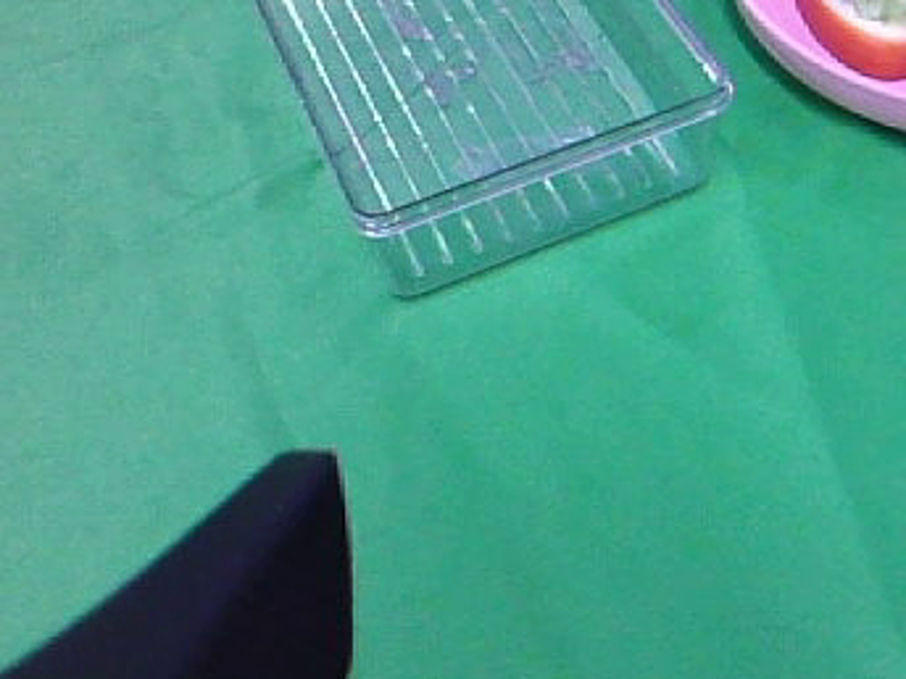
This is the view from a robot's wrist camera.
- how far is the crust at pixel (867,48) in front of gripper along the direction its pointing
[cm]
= 37.7
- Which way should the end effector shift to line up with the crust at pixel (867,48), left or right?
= right
